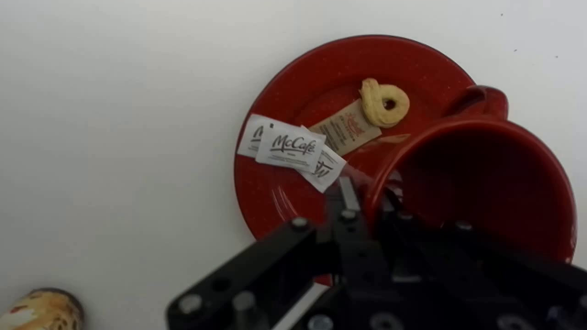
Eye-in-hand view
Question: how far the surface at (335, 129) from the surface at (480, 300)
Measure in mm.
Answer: 273

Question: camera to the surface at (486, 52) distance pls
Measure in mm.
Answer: 331

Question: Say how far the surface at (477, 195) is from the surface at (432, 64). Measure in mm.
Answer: 160

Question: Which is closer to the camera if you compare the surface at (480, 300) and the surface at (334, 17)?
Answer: surface at (480, 300)

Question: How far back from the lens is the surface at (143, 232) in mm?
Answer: 369

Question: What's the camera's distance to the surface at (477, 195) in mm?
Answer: 200

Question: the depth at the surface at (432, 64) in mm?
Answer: 313

